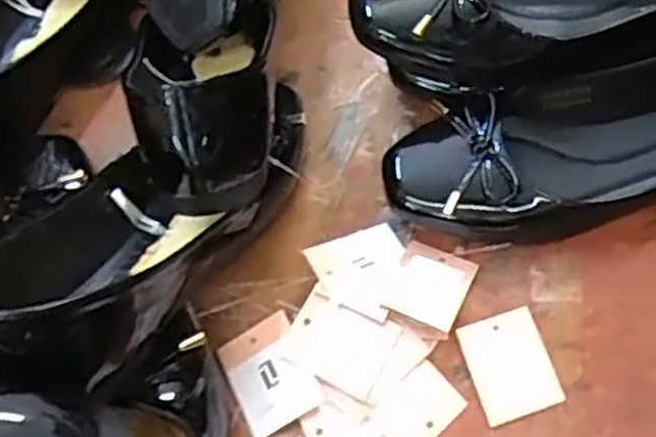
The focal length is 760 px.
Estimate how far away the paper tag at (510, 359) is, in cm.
37.7
